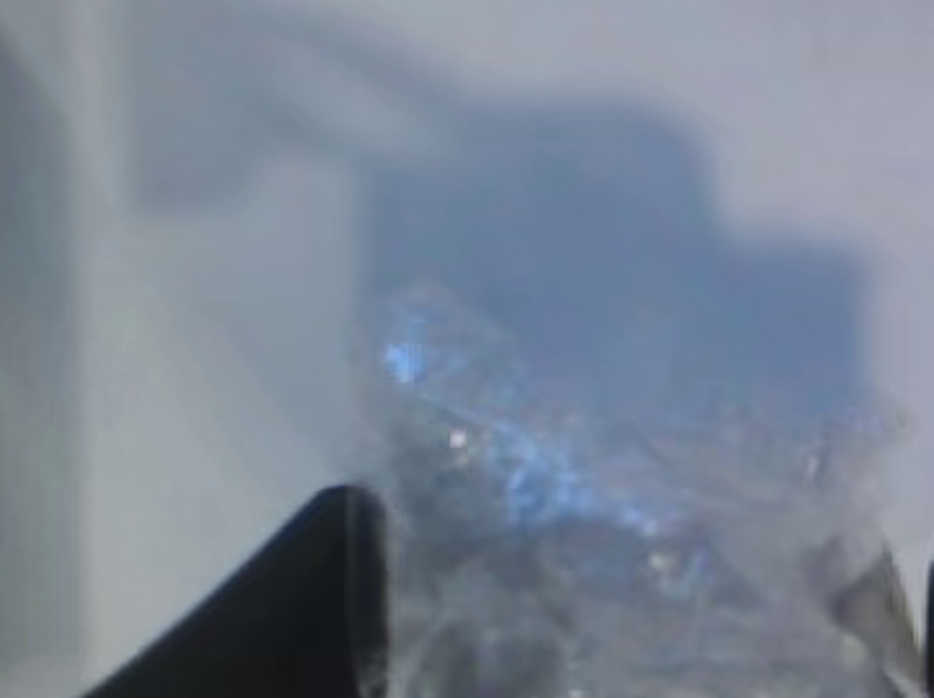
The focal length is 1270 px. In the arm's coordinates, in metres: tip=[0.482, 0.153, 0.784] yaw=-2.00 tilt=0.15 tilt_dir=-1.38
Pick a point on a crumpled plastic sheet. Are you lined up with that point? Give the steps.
Crumpled plastic sheet: pixel (635, 673)
Going straight down, the gripper lands at: (655, 559)
Offset right in the picture: about -0.003 m
Offset up in the picture: about -0.009 m
Picture right, in the arm's axes = (cos(yaw), sin(yaw)) = (cos(-2.00), sin(-2.00)) = (-0.416, -0.909)
Picture up, in the arm's axes = (-sin(yaw), cos(yaw)) = (0.909, -0.416)
Move = offset right * picture right + offset up * picture up = -0.003 * (-0.416, -0.909) + (-0.009) * (0.909, -0.416) = (-0.007, 0.006) m
New position = tip + move = (0.482, 0.153) + (-0.007, 0.006) = (0.475, 0.159) m
Length of the move = sqrt((-0.007)^2 + 0.006^2) = 0.009 m
Lined up (within 0.02 m)? 0.009 < 0.02, so yes
